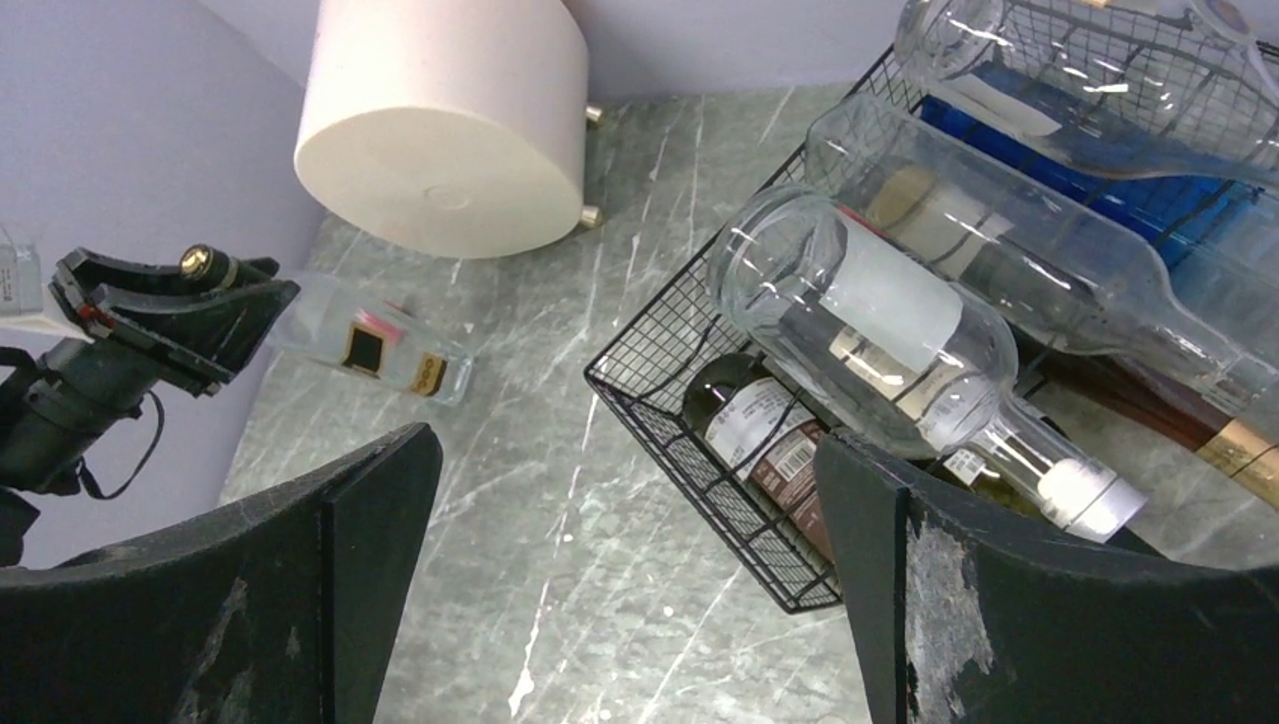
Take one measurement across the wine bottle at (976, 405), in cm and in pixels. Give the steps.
Physical size ≈ 23.7 cm
Edge pixels: (721, 231), (1135, 513)
Size in pixels = √((1135 - 721)² + (513 - 231)²) = 501 px
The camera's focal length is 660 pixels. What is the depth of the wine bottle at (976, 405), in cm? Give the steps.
Distance = focal length × physical size / size in pixels = 660 × 23.7 / 501 = 31.2 cm
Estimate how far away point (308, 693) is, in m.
0.094
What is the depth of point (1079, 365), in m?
0.401
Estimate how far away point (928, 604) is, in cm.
9.0
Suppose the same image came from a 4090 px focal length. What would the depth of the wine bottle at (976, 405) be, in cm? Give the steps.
Distance = focal length × physical size / size in pixels = 4090 × 23.7 / 501 = 193.5 cm
